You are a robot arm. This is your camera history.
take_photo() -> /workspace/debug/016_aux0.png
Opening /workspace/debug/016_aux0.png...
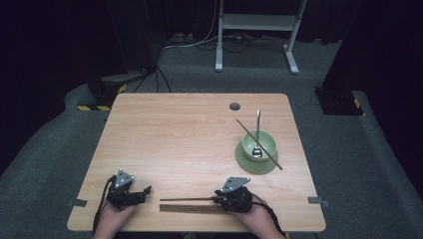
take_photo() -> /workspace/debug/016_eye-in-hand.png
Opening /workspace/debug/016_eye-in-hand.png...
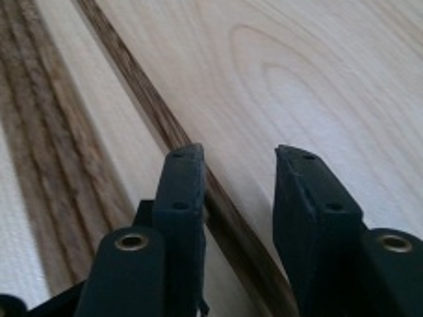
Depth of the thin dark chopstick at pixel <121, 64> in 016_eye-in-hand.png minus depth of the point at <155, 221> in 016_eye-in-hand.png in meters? 0.070
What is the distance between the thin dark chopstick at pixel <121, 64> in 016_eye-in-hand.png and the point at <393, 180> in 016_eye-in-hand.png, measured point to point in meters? 0.096
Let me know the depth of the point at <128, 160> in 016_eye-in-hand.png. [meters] 0.122
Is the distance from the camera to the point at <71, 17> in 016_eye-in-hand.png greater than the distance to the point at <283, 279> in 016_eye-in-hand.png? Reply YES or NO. YES
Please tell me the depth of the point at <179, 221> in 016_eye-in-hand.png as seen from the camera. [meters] 0.072
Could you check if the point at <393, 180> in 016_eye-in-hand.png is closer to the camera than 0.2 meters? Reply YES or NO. YES
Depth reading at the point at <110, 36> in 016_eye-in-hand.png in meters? 0.149
